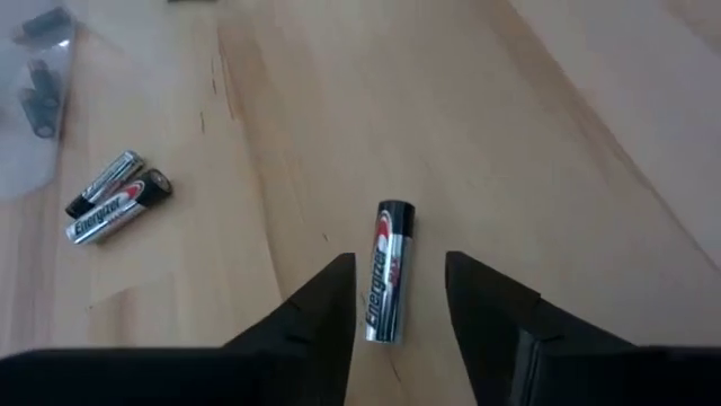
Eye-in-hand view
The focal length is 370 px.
- with the gripper stationary, does the dark battery seen at column 41, row 116 need to move left to line up with it?
a: Yes
b: No
- b
- If the robot picked up the dark battery seen at column 41, row 116, which horizontal direction would it need to carry it to reach the black-and-silver battery seen at column 397, row 212?
a: left
b: right
- b
- Would you say the black-and-silver battery seen at column 397, row 212 is closer to the viewer than the dark battery seen at column 41, row 116, or farther from the viewer?
a: farther
b: closer
- b
- If the robot picked up the black-and-silver battery seen at column 397, row 212, which way would it have to carry it in the image to reach the dark battery seen at column 41, row 116, down or up?
a: up
b: down
- a
